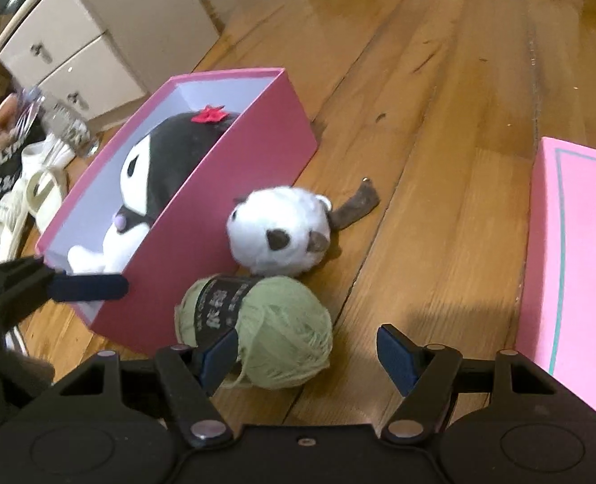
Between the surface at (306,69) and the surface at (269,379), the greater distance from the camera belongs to the surface at (306,69).
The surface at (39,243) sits 31.4 centimeters from the camera.
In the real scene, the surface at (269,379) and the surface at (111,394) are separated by 15.5 centimeters, point to point.
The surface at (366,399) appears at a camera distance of 22.5 centimeters.
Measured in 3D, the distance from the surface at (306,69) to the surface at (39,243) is 46.2 centimeters.
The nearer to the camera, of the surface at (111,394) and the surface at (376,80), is the surface at (111,394).
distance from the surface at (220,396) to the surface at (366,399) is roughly 12.5 centimeters
